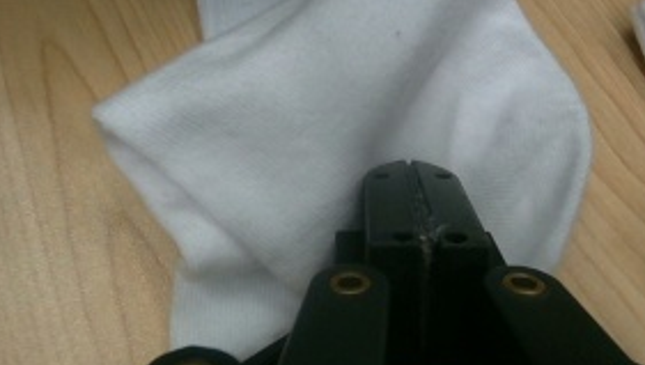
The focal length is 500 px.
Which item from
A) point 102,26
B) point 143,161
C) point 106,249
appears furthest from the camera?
point 102,26

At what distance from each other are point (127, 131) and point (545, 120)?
80mm

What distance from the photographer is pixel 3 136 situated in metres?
0.12

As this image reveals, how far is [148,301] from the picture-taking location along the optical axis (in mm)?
105

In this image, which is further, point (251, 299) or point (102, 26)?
point (102, 26)

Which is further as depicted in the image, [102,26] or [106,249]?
[102,26]

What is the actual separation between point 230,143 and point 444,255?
4.2 cm

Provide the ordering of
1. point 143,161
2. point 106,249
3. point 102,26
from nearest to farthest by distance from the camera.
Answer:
1. point 143,161
2. point 106,249
3. point 102,26

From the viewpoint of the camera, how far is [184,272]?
10.1cm

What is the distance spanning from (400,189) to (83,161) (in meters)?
0.07

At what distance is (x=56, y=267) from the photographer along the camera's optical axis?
106mm

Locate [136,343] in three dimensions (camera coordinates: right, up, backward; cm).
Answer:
(-3.7, -3.2, -10.1)

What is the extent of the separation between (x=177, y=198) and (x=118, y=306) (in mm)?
32

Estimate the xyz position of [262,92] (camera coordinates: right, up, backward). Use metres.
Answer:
(-0.010, 0.016, -0.091)

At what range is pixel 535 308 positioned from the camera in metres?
0.06

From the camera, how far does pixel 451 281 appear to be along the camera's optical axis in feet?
0.24

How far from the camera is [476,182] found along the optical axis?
9.8cm

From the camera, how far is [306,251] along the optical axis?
3.59 inches

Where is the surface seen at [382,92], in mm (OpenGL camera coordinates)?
(12, 18, -98)

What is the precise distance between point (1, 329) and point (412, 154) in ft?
0.29

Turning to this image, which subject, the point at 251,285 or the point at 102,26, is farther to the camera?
the point at 102,26

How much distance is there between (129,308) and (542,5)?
13.6 cm

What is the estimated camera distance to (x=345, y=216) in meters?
0.09
